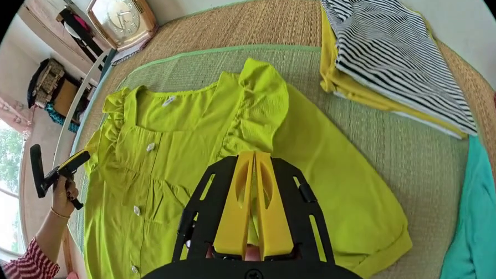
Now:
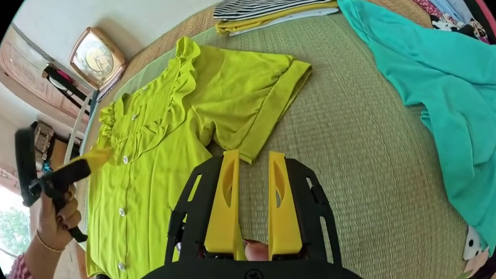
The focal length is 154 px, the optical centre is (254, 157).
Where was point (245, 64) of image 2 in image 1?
[348, 185]
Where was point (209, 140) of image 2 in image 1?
out of view
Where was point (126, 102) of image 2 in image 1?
[141, 104]
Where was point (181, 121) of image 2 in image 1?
hidden
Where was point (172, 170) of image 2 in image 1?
out of view
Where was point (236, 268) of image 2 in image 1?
on the gripper
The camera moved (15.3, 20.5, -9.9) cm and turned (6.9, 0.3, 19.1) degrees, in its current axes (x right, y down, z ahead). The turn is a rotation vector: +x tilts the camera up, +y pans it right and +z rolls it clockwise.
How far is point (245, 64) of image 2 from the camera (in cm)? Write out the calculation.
Match in image 1: (348, 185)
Lens distortion: too large to triangulate
Depth ≈ 28.0 cm
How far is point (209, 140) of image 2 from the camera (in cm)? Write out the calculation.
Match in image 1: out of view, so can't triangulate
Depth ≈ 23.5 cm
